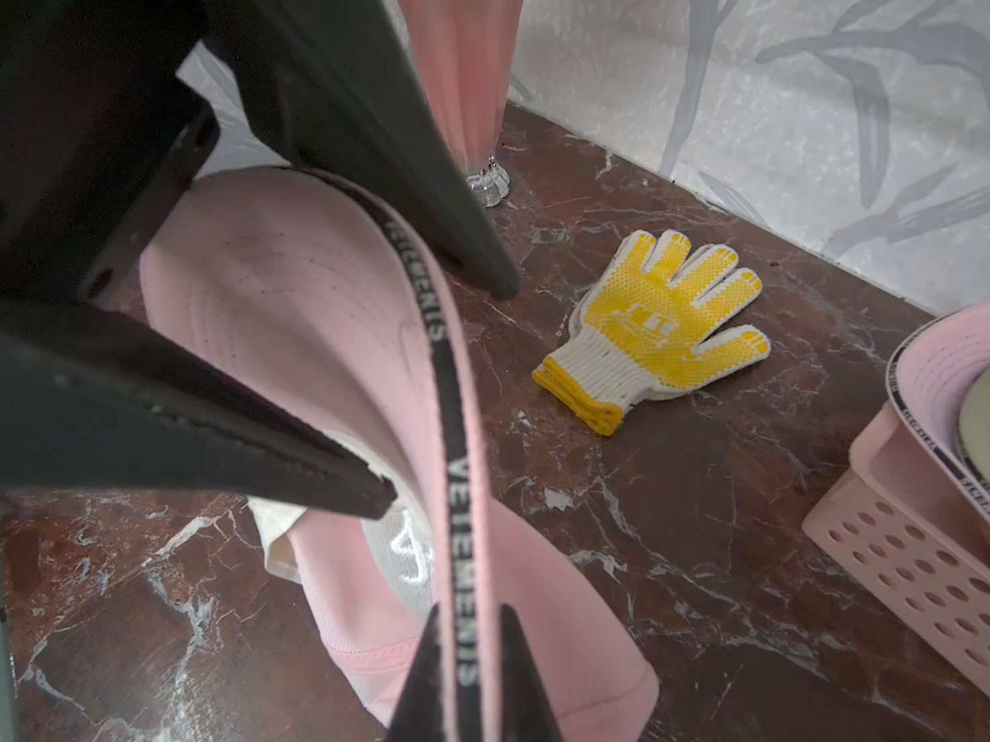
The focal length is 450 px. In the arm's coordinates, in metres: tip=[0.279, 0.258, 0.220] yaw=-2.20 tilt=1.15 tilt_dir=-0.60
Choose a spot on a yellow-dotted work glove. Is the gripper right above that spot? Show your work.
Yellow-dotted work glove: pixel (656, 326)
Going straight down, the gripper lands at: (472, 621)
Error right in the image ~ 0.147 m
Error up in the image ~ 0.255 m
Image right, in the arm's axes = (cos(yaw), sin(yaw)) = (cos(-2.20), sin(-2.20)) = (-0.589, -0.808)
Image up, in the arm's axes = (-sin(yaw), cos(yaw)) = (0.808, -0.589)
Move = error right * image right + error up * image up = 0.147 * (-0.589, -0.808) + 0.255 * (0.808, -0.589) = (0.119, -0.269) m
Goal = tip + move = (0.279, 0.258) + (0.119, -0.269) = (0.398, -0.011) m
Length of the move = sqrt(0.119**2 + (-0.269)**2) = 0.294 m
Lined up (within 0.02 m)? 0.294 >= 0.02, so no
